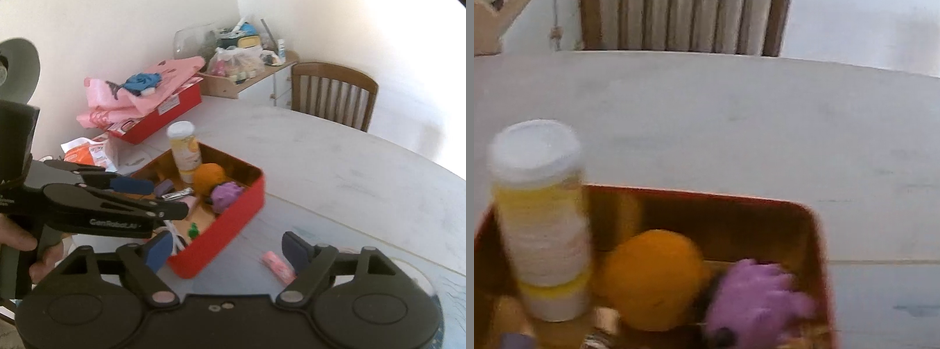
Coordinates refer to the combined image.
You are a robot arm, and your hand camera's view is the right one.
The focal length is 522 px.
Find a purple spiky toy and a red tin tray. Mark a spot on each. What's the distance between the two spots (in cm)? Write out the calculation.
Purple spiky toy: at (755, 307), depth ≈ 24.7 cm
Red tin tray: at (818, 279), depth ≈ 26.0 cm
Difference across the image ≈ 3.4 cm
Depth difference = 26.0 - 24.7 = 1.3 cm
Straight-line distance = √(difference across the image² + depth difference²) = √(3.4² + 1.3²) = 3.6 cm
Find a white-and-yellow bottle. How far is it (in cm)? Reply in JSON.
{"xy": [542, 229], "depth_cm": 22.6}
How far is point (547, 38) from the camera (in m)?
0.745
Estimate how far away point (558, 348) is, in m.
0.268
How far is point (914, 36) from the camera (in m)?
1.202
